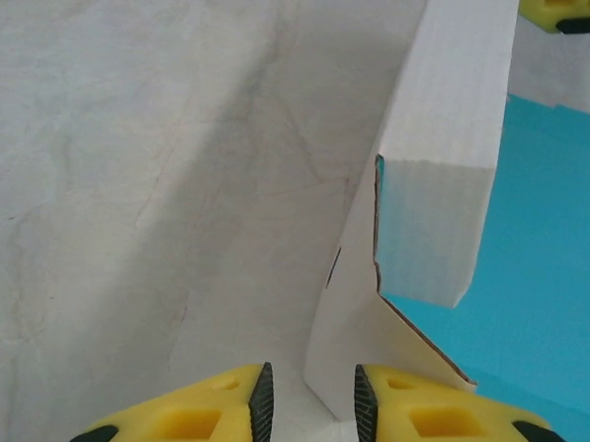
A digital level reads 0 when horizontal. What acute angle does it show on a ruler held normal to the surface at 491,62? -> 73 deg
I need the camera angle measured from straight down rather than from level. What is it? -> 31 deg
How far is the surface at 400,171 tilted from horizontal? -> 58 deg
